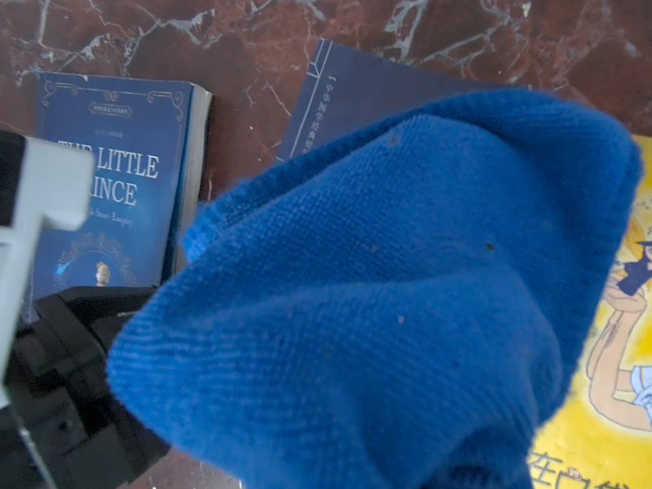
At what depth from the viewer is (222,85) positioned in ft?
0.770

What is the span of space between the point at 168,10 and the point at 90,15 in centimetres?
7.3

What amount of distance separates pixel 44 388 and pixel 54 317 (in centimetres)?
2.9

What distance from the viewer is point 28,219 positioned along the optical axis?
0.139m

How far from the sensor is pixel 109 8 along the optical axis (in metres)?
0.268

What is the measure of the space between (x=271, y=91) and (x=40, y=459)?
19.0cm

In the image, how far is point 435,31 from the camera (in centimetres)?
17.9

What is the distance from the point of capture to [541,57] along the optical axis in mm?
159

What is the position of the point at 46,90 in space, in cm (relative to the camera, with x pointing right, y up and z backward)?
(-20.3, 10.7, -28.2)

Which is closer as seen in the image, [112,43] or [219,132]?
[219,132]

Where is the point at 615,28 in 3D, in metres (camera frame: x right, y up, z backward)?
(0.138, 0.096, -0.145)

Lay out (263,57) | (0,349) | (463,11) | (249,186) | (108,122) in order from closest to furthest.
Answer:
(249,186), (0,349), (463,11), (263,57), (108,122)

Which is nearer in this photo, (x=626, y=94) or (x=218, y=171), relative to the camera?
(x=626, y=94)

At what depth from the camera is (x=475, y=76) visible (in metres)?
0.172

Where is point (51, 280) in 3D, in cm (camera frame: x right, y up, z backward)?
(-20.1, -2.4, -29.1)

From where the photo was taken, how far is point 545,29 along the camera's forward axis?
0.157 meters

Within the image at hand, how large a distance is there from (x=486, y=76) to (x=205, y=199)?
18.8 centimetres

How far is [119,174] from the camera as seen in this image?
0.253 meters

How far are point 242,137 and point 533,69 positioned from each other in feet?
0.570

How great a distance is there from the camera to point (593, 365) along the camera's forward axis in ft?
0.483

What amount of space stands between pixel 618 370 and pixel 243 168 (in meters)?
0.228

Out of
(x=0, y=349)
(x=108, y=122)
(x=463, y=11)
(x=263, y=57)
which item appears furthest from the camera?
(x=108, y=122)

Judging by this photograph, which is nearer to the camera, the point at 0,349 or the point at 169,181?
the point at 0,349
